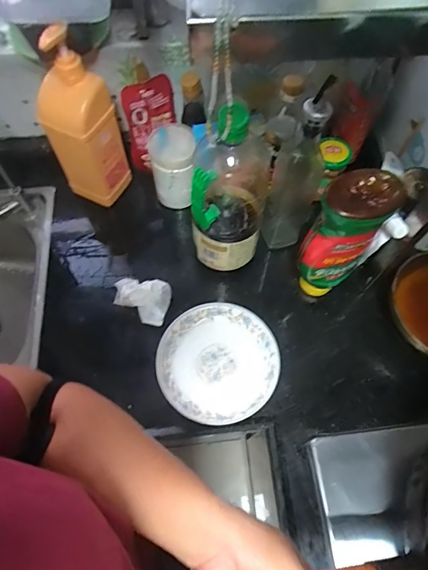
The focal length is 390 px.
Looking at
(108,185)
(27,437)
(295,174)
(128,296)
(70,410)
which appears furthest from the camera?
(108,185)

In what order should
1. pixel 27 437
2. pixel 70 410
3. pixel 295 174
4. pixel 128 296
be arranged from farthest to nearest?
pixel 128 296, pixel 295 174, pixel 70 410, pixel 27 437

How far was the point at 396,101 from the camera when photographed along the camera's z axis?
0.625 m

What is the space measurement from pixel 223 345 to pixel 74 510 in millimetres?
373

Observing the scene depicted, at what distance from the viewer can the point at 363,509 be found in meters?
0.491

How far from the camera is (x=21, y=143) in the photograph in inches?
28.74

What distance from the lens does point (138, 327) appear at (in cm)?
60.8

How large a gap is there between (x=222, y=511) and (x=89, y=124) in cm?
51.7

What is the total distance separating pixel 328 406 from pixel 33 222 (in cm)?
60.2

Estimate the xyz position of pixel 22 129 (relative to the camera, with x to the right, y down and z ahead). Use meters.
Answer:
(-0.352, -0.285, 0.709)

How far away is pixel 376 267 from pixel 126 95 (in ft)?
1.563

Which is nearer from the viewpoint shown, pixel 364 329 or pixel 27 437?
pixel 27 437

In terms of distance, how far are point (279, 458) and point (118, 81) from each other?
633 millimetres

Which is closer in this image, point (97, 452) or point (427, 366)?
point (97, 452)

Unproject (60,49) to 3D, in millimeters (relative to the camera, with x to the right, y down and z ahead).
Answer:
(-199, -305, 500)

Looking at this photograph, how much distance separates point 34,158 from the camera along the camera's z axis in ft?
2.467

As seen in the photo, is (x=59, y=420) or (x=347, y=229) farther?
(x=347, y=229)

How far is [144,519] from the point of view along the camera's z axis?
1.058ft

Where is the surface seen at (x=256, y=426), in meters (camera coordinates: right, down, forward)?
(0.061, 0.201, 0.547)

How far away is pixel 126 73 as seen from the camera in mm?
615

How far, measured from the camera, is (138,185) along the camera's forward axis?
0.783m

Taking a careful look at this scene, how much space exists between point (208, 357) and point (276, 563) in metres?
0.311

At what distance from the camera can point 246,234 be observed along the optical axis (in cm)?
54.8
